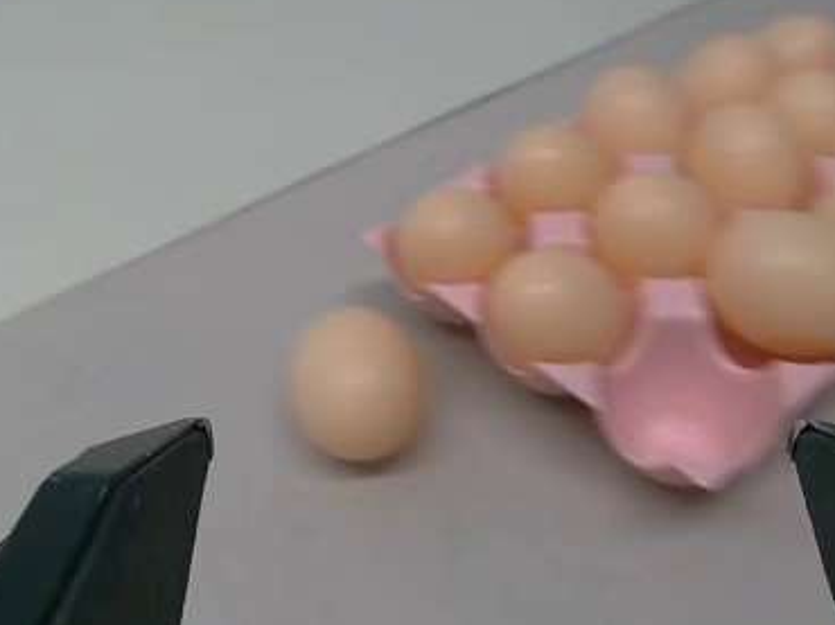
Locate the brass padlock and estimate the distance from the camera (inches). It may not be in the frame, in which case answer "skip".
skip
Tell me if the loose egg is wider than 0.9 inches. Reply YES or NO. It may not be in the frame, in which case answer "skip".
YES.
